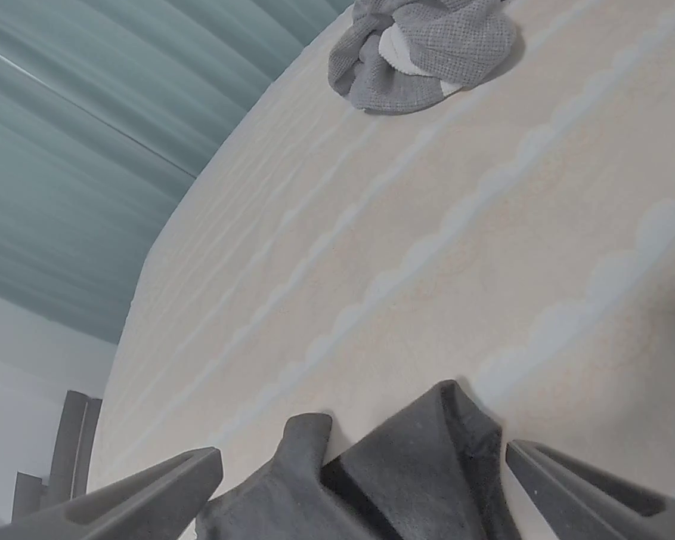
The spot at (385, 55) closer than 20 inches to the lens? Yep
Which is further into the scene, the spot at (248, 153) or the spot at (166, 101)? The spot at (166, 101)
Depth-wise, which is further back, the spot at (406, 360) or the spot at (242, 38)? The spot at (242, 38)
